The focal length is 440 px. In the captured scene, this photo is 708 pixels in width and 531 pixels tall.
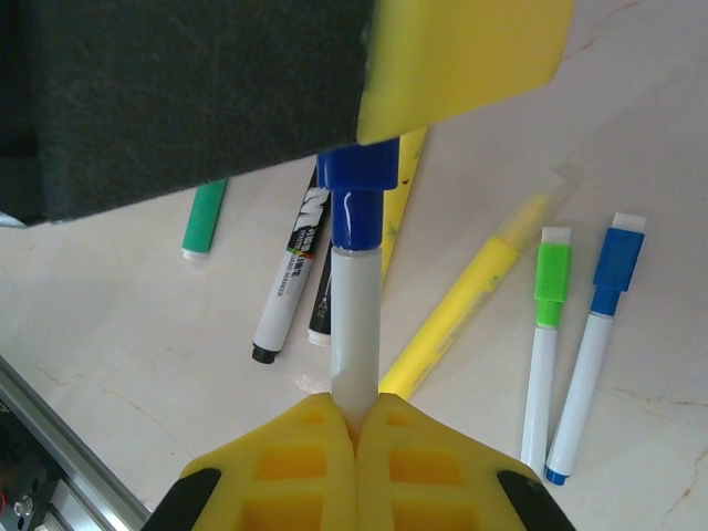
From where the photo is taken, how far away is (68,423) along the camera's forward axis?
0.328 meters

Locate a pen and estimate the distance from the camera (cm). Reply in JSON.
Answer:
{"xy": [356, 321], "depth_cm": 8.0}

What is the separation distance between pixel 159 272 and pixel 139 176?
0.272 meters

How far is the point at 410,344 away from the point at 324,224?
0.078m

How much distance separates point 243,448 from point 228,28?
59 millimetres

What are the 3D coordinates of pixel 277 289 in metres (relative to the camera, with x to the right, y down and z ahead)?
(-0.040, 0.013, 0.234)

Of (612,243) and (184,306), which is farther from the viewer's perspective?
(184,306)

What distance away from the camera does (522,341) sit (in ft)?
0.636

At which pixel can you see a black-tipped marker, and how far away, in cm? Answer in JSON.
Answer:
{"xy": [290, 277], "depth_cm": 23.1}

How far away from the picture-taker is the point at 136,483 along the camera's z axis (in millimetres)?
293

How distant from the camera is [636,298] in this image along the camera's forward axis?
6.94 inches

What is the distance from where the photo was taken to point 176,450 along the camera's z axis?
0.914 ft

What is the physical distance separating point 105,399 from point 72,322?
6.8 centimetres

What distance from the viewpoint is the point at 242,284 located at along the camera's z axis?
262mm

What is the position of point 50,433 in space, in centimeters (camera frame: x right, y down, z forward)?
(-23.6, 13.1, 33.6)

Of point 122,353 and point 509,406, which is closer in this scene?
point 509,406

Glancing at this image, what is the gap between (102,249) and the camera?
31.9 centimetres

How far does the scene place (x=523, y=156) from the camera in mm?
198

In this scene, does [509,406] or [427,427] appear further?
[509,406]
